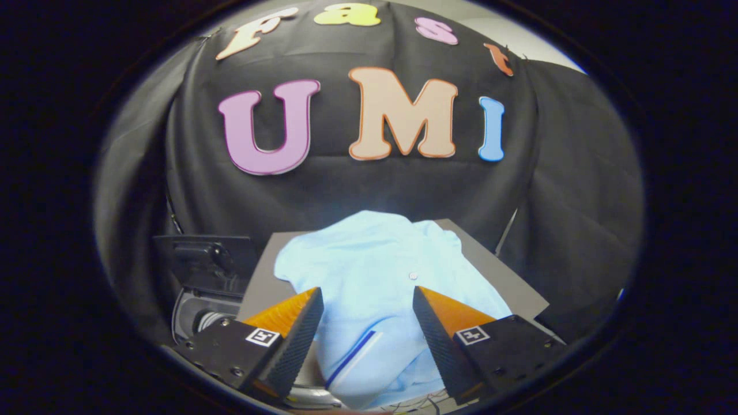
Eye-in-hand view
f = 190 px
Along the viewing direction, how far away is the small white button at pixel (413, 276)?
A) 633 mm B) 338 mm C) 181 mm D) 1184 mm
C
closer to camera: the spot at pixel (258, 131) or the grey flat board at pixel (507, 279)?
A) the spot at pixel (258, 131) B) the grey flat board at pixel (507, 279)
B
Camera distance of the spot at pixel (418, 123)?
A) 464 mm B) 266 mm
A
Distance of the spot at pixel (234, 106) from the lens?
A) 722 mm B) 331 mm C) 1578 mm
B
